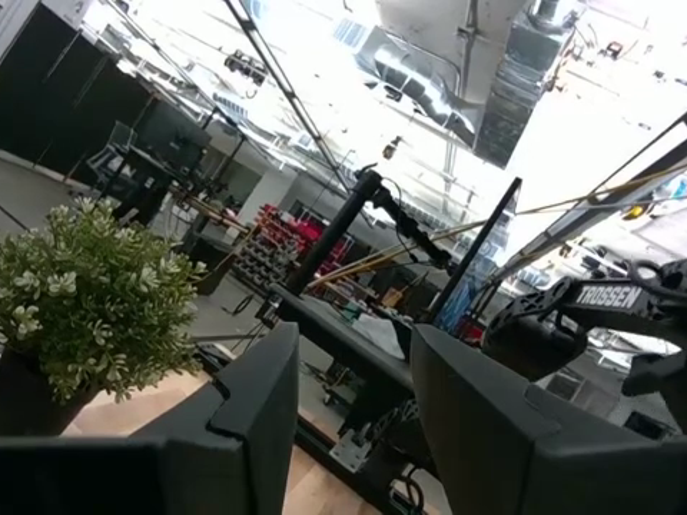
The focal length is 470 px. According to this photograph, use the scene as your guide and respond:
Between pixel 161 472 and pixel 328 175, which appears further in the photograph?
pixel 328 175

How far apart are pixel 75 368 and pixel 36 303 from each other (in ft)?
0.18

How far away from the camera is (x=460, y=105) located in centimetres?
355.0

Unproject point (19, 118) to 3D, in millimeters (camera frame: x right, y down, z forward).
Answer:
(-2777, -1197, 3770)

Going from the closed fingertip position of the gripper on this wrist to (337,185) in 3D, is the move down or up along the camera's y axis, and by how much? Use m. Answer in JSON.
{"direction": "up", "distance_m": 0.767}

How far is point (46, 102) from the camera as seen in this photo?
3.84m

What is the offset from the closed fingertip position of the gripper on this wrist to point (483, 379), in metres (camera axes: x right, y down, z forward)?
(0.020, 0.000, -0.033)

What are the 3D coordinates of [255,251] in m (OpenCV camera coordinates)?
(-0.834, -0.061, 4.315)

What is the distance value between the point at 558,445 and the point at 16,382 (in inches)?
16.55

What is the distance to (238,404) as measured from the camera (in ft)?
0.21

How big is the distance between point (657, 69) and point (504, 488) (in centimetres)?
322.2

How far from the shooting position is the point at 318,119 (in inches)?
183.84

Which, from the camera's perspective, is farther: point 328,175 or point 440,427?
point 328,175

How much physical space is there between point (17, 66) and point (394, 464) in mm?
4441

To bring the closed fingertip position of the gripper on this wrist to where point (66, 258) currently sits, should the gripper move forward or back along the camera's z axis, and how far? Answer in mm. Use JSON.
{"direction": "forward", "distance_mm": 228}

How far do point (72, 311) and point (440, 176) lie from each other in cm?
456.7

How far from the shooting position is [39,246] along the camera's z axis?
0.34 meters

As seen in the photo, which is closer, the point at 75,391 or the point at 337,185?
the point at 75,391

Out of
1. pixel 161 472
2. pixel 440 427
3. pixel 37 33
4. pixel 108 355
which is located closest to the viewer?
pixel 161 472

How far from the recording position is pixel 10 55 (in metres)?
3.60

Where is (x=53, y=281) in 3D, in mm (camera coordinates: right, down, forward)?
(-210, 17, 320)

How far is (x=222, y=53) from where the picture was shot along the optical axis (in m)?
4.44

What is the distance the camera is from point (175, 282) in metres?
0.39

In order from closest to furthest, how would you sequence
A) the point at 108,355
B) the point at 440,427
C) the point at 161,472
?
the point at 161,472 → the point at 440,427 → the point at 108,355

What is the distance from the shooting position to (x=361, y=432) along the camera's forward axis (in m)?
0.84

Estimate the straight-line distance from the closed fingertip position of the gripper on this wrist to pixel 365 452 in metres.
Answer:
0.77
